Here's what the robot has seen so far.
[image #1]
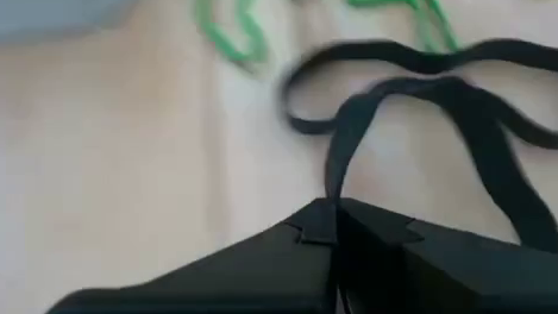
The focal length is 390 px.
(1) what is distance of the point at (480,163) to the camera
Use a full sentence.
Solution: The z-distance from the camera to the point at (480,163) is 0.172 m.
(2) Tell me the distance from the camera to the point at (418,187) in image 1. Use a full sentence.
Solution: From where the picture was taken, the point at (418,187) in image 1 is about 0.172 m away.
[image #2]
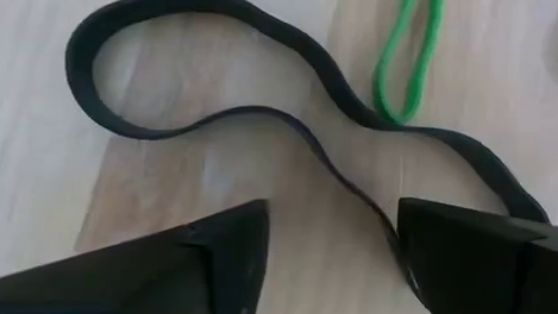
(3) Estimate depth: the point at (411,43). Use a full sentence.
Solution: The depth of the point at (411,43) is 0.101 m.
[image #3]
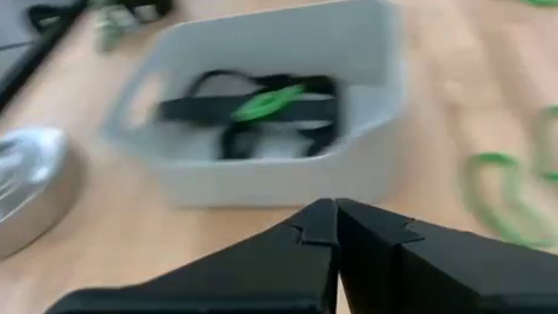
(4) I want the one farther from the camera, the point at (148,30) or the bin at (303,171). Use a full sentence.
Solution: Between the bin at (303,171) and the point at (148,30), the one that lies farther from the camera is the point at (148,30).
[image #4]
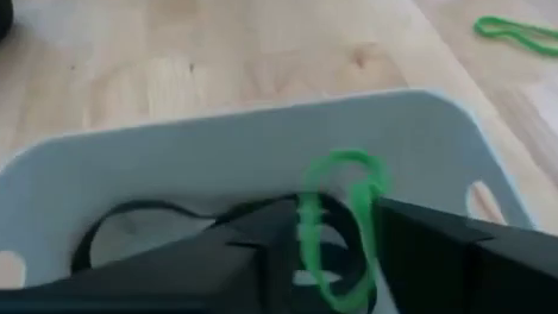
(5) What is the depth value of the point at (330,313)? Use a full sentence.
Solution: The point at (330,313) sits 0.184 m from the camera.
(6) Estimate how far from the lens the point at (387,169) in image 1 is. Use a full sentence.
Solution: The point at (387,169) in image 1 lies at roughly 0.177 m from the camera.
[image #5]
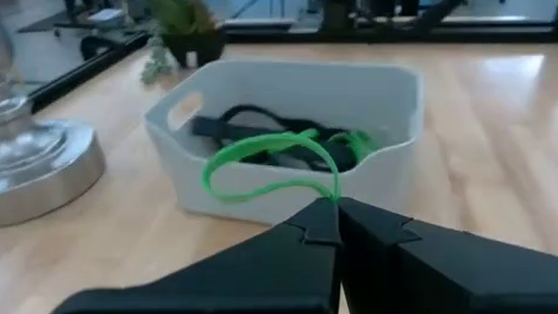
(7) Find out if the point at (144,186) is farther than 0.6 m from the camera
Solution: No
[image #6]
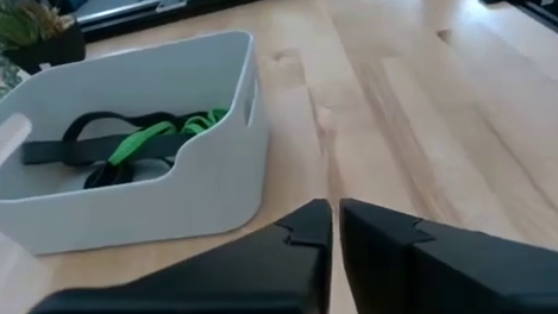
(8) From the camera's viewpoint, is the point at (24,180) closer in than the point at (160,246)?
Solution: No
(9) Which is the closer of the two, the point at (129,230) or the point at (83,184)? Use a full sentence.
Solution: Looking at the point at (129,230) and the point at (83,184), the camera sits closer to the point at (129,230).
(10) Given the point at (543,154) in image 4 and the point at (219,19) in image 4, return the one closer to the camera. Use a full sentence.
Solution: Comparing the point at (543,154) in image 4 and the point at (219,19) in image 4, the smaller distance from the camera belongs to the point at (543,154) in image 4.
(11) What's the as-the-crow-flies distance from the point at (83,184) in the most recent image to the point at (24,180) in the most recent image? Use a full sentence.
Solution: The distance separating the point at (83,184) in the most recent image and the point at (24,180) in the most recent image is roughly 0.041 m.
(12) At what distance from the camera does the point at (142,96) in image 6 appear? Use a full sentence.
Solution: The image puts the point at (142,96) in image 6 at a depth of 0.333 m.
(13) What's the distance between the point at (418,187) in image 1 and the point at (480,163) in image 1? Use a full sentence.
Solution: The direct distance between the point at (418,187) in image 1 and the point at (480,163) in image 1 works out to 0.031 m.
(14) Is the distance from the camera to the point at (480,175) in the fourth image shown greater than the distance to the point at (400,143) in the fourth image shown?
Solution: No
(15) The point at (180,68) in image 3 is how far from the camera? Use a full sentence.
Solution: Looking through the camera, the point at (180,68) in image 3 is about 0.335 m away.
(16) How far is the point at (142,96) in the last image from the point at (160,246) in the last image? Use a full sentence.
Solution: The 3D distance between the point at (142,96) in the last image and the point at (160,246) in the last image comes to 0.140 m.
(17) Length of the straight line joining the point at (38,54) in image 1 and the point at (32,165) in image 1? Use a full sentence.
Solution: From the point at (38,54) in image 1 to the point at (32,165) in image 1 it is 0.070 m.
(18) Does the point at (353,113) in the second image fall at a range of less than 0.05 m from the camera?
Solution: No
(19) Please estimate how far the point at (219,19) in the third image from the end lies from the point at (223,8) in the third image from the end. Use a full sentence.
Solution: As the crow flies, the point at (219,19) in the third image from the end to the point at (223,8) in the third image from the end is 0.016 m.
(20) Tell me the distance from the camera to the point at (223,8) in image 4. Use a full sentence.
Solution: The point at (223,8) in image 4 sits 0.347 m from the camera.
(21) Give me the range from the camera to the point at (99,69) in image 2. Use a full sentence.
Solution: The point at (99,69) in image 2 has a depth from the camera of 0.093 m.
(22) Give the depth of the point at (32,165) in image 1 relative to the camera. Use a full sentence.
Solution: In camera coordinates, the point at (32,165) in image 1 has a depth of 0.204 m.
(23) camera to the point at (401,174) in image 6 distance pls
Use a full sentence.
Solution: The camera sees the point at (401,174) in image 6 at a depth of 0.251 m.
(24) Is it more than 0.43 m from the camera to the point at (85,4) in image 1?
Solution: No
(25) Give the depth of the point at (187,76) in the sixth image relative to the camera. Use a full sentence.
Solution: The z-distance from the camera to the point at (187,76) in the sixth image is 0.319 m.
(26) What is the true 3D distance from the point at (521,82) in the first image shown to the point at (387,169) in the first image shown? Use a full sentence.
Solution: The straight-line distance between the point at (521,82) in the first image shown and the point at (387,169) in the first image shown is 0.080 m.
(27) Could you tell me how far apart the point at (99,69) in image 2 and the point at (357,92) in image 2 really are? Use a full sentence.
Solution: The Euclidean distance from the point at (99,69) in image 2 to the point at (357,92) in image 2 measures 0.064 m.
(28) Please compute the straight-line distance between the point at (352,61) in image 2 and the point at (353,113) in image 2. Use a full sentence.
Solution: The point at (353,113) in image 2 lies at a distance from the point at (352,61) in image 2 of about 0.014 m.
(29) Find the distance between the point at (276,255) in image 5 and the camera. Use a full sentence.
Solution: Measured from the camera, the point at (276,255) in image 5 is 0.061 m away.
